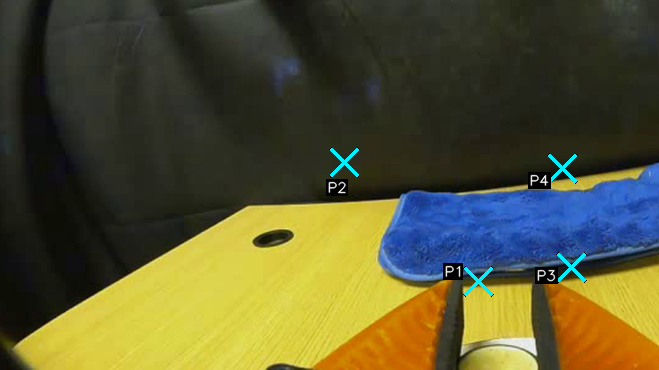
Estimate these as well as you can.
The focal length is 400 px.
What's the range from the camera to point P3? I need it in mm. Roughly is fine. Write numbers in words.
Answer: Two hundred forty-four millimetres
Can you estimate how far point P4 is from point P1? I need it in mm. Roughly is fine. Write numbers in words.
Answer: Two hundred sixty-eight millimetres
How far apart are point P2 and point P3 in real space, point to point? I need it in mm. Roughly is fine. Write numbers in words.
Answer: Three hundred sixty-eight millimetres
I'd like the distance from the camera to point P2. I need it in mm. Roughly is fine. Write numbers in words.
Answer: Five hundred sixty-three millimetres
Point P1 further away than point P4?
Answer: No
